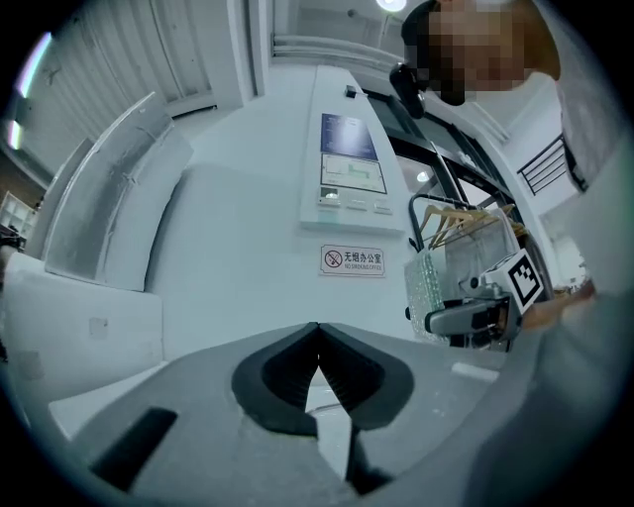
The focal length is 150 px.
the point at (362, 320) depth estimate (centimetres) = 47.5
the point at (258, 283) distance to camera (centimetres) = 47.9
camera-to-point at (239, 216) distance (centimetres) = 54.6
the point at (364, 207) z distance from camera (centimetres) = 56.6
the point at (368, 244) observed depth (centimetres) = 57.0
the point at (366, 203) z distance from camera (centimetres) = 57.4
